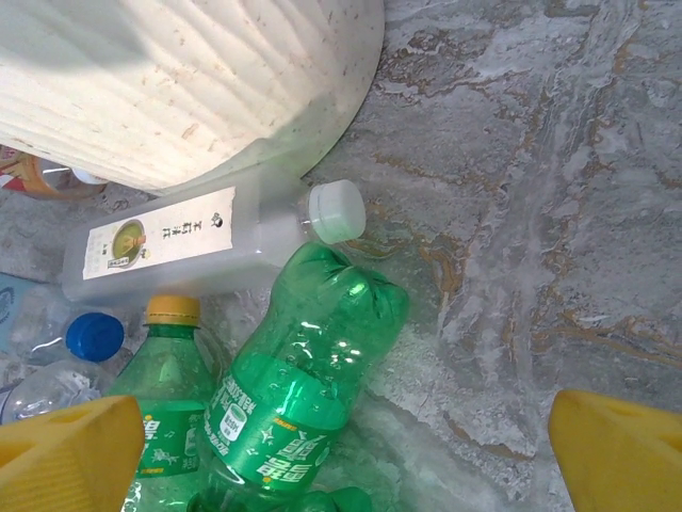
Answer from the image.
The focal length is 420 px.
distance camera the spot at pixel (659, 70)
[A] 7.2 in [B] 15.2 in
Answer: A
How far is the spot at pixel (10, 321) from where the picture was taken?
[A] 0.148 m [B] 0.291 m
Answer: B
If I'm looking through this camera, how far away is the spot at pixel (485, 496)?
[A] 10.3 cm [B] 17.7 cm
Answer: B
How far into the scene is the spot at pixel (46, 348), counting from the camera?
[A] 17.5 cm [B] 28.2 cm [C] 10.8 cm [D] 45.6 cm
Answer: B
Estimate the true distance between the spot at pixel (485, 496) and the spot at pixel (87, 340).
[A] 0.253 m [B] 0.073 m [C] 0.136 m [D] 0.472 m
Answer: A
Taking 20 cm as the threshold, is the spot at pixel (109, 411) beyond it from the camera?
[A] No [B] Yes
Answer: A
